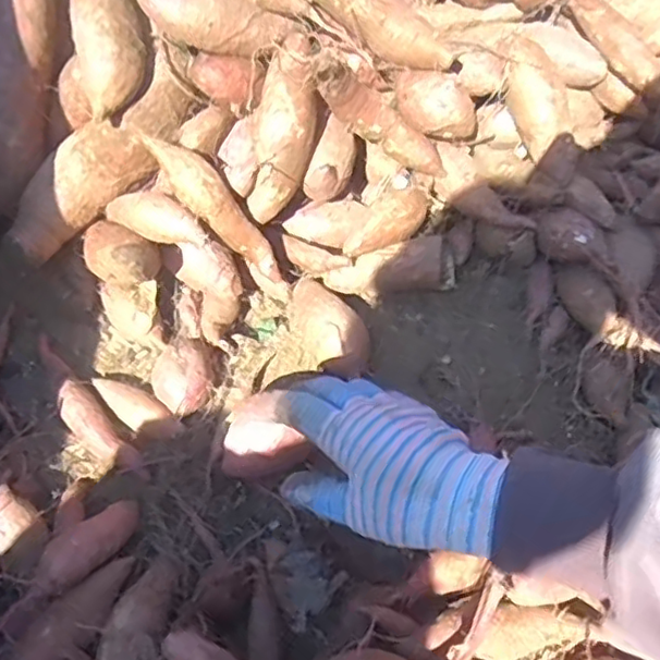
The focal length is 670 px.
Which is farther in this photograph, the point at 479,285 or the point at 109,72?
the point at 479,285

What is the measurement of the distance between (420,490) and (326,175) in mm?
287

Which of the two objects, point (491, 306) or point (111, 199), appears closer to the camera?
point (111, 199)

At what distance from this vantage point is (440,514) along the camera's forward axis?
33.7 cm

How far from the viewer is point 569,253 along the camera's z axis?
567 millimetres

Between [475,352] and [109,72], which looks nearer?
[109,72]

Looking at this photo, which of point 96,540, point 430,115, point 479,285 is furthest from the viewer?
point 479,285

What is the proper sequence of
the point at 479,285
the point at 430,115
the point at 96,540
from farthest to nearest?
the point at 479,285 → the point at 430,115 → the point at 96,540

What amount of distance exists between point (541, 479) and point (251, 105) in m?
0.386

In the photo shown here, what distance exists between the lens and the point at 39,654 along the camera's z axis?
0.381 metres

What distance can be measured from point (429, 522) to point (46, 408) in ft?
1.076

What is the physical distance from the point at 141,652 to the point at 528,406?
331 millimetres

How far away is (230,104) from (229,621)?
390mm

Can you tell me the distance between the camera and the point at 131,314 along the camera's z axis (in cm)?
53.5

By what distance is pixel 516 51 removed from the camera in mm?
564

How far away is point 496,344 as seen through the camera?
1.873ft

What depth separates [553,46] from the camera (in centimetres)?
58.9

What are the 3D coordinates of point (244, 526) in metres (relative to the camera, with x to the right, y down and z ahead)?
(-0.060, 0.138, 0.472)

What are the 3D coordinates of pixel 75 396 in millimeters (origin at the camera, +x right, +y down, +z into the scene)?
(-188, 50, 495)

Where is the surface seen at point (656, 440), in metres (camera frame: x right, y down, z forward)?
(0.148, 0.050, 0.303)

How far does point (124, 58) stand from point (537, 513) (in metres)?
0.417

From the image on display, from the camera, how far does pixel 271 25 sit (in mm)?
539

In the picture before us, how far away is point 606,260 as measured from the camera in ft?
1.790
